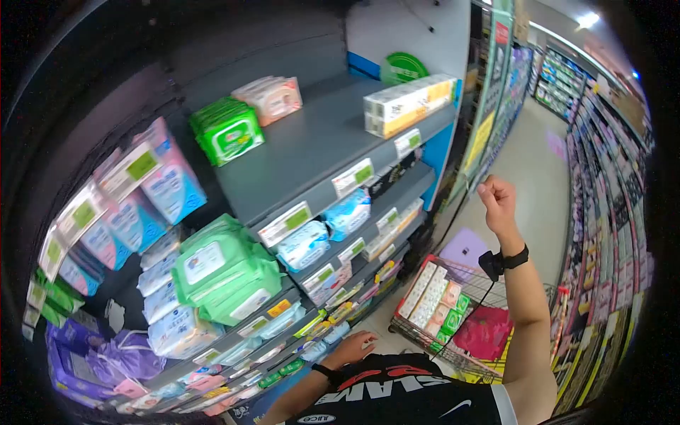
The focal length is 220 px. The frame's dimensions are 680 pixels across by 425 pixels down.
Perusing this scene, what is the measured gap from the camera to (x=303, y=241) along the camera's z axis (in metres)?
0.46

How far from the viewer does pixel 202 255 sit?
36.9 cm

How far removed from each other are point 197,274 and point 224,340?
0.19 metres

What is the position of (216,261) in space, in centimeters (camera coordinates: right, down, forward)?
(-21.2, 11.0, 36.1)

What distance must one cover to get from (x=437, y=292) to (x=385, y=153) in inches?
31.47

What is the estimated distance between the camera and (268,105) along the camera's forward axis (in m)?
0.44

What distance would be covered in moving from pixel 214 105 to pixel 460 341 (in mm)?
1362

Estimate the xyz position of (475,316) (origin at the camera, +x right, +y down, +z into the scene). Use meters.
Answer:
(0.764, 0.592, 0.824)

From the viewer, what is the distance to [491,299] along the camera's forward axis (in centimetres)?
81.6

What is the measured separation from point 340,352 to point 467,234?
3.892 ft

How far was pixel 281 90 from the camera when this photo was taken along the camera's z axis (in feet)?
1.45

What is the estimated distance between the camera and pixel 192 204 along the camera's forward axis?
1.106 feet

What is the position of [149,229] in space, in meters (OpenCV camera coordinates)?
(-0.321, 0.048, 0.290)

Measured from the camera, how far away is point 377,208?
59.1 centimetres

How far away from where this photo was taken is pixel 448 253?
117.3 centimetres

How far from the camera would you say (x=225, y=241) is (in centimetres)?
38.9

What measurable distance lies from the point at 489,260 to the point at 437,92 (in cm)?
36.9
